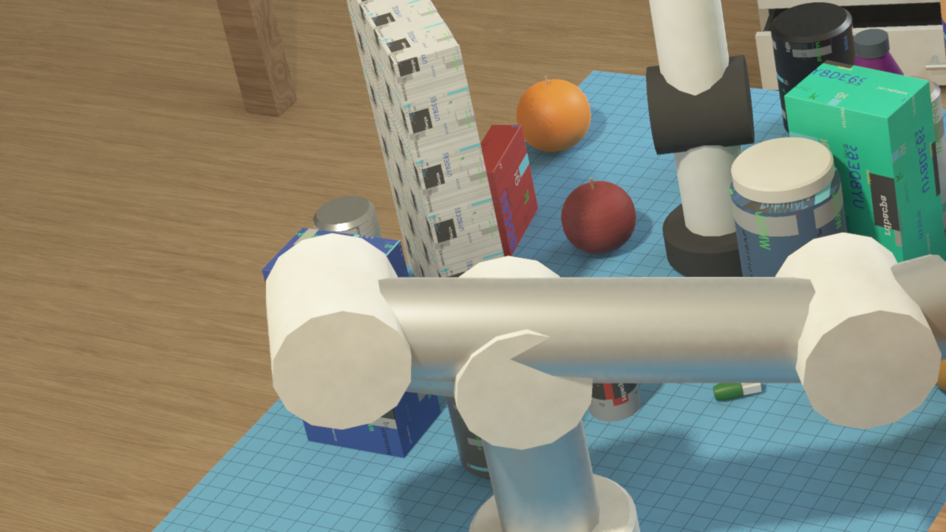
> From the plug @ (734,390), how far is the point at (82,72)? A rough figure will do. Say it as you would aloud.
two hundred eighty-one centimetres
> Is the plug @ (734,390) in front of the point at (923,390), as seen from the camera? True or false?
false
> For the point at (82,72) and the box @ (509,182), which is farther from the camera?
the point at (82,72)
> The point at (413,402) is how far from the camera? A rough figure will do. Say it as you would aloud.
two hundred four centimetres
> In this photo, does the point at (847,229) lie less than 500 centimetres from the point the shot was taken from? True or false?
true
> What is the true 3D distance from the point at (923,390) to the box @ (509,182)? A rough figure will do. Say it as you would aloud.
sixty-one centimetres
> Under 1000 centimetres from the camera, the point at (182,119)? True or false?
true
